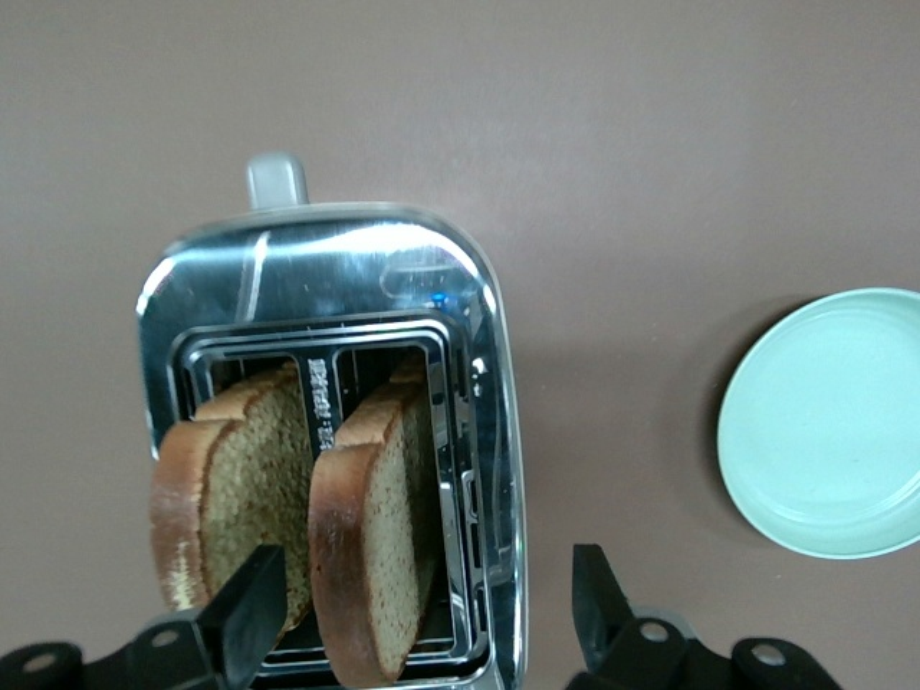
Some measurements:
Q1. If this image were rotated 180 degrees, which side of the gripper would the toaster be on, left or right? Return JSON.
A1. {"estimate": "right"}

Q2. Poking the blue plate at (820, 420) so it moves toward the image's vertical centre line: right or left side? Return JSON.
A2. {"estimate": "right"}

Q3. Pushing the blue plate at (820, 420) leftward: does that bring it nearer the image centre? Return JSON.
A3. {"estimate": "yes"}

